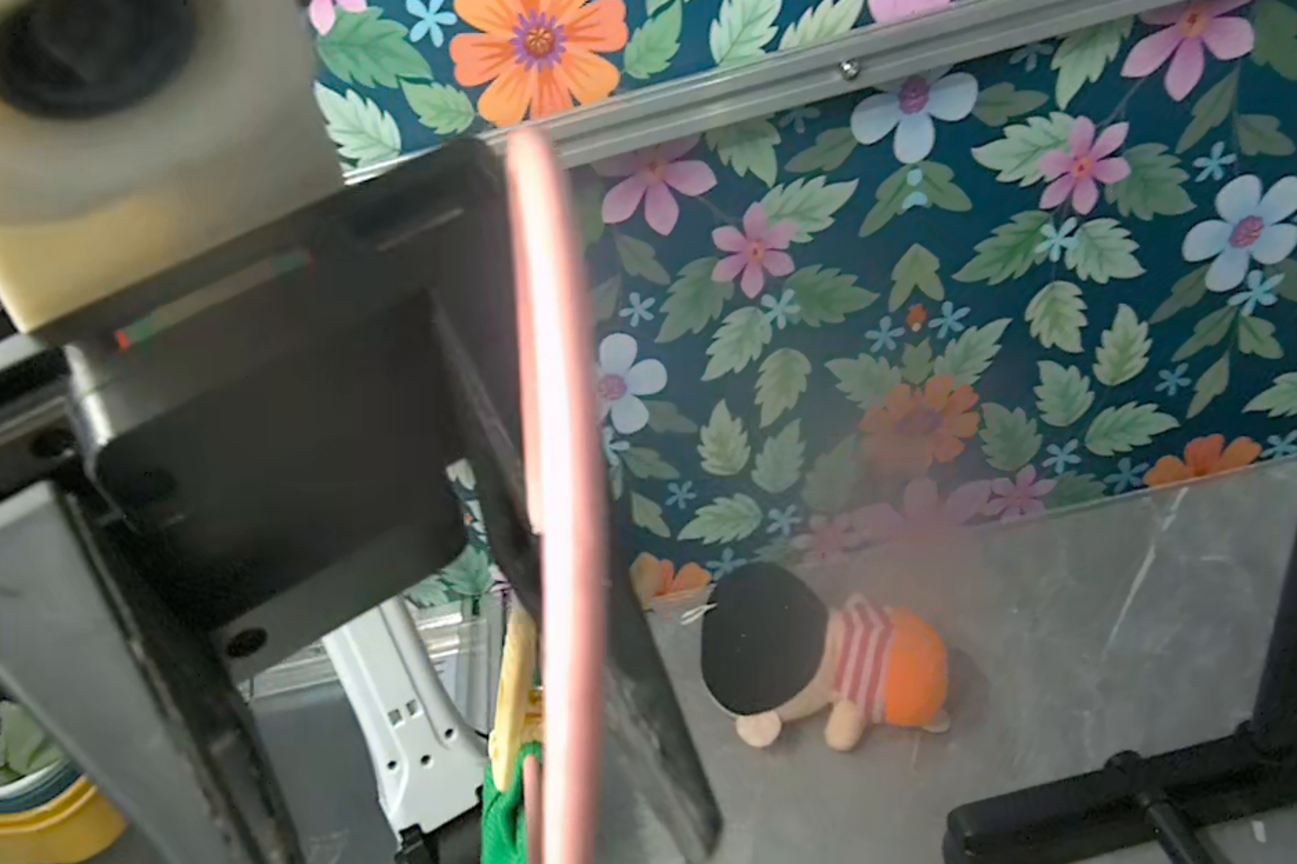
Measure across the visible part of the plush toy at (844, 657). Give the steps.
True size ≈ 16.7 cm
Endpoints: (703, 653), (947, 661)
Size in the image = sqrt((947 - 703)^2 + (661 - 653)^2) = 244 px
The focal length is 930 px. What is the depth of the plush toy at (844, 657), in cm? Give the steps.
Distance = focal length * true size / size in the image = 930 * 16.7 / 244 = 63.7 cm
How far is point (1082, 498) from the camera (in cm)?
87.3
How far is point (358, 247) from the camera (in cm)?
14.9
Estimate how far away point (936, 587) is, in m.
0.782
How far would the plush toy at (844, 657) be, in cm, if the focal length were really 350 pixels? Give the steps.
Distance = focal length * true size / size in the image = 350 * 16.7 / 244 = 24.0 cm
